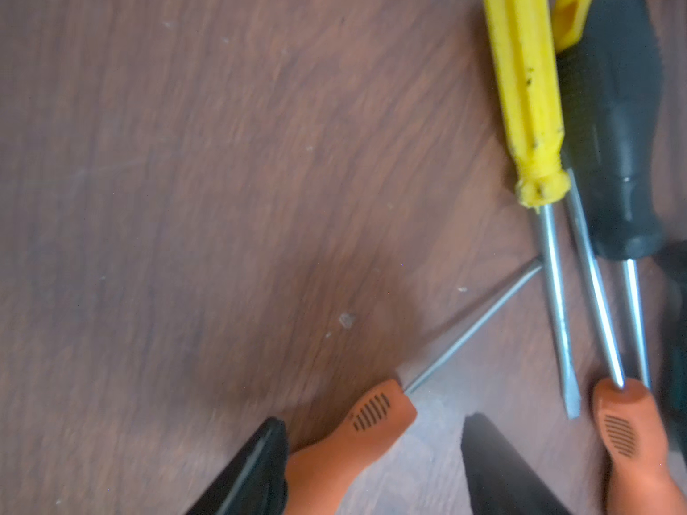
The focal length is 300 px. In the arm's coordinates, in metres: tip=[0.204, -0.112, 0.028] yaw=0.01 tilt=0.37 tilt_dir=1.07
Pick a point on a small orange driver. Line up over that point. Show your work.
Small orange driver: at (326, 464)
Where the gripper would land: (373, 404)
Error right in the image ≈ -0.017 m
Error up in the image ≈ -0.016 m
Image right, in the arm's axes = (cos(yaw), sin(yaw)) = (cos(0.01), sin(0.01)) = (1.000, 0.010)
Image up, in the arm's axes = (-sin(yaw), cos(yaw)) = (-0.010, 1.000)
Move = error right · image right + error up · image up = -0.017 · (1.000, 0.010) + (-0.016) · (-0.010, 1.000) = (-0.017, -0.016) m
New position = tip + move = (0.204, -0.112) + (-0.017, -0.016) = (0.187, -0.128) m
Length of the move = √((-0.017)² + (-0.016)²) = 0.023 m
Lined up to begin with (within 0.02 m)? 0.023 ≥ 0.02, so no
